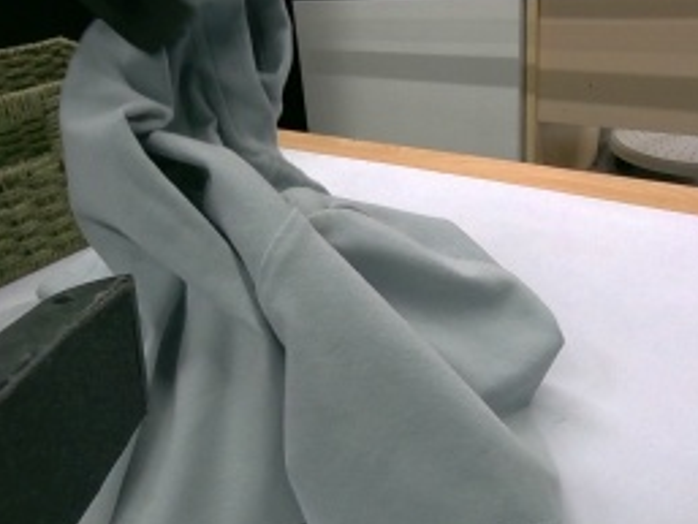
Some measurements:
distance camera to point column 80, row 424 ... 0.075 metres
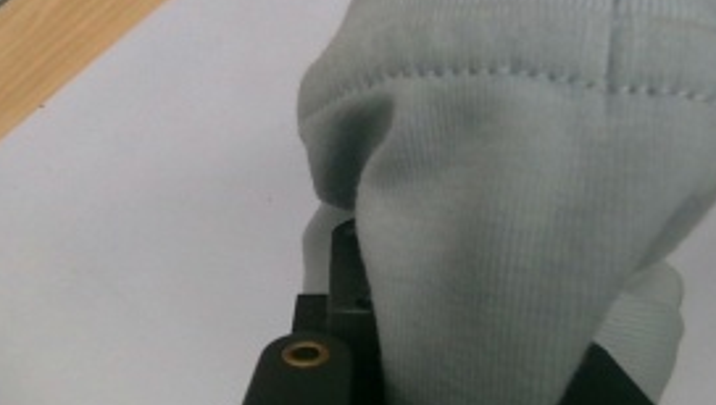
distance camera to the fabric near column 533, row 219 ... 0.063 metres
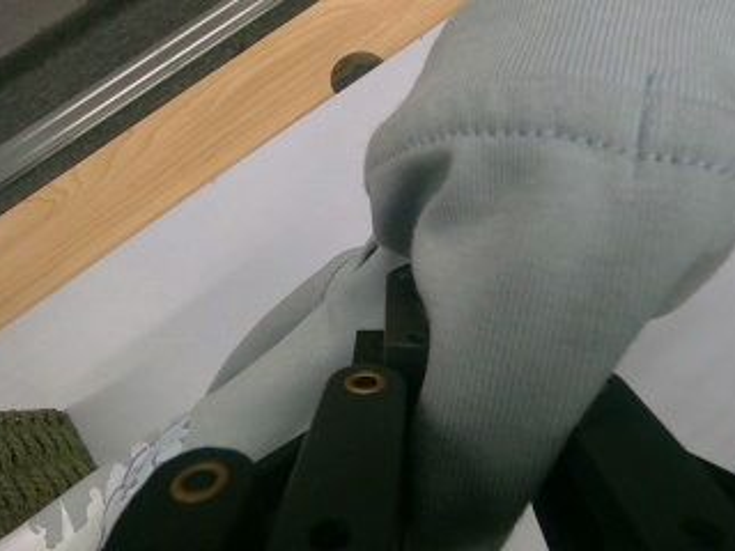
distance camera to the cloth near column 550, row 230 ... 0.065 metres
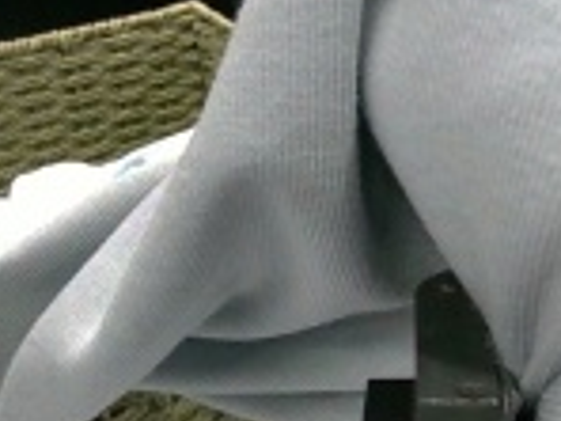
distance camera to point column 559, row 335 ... 0.076 metres
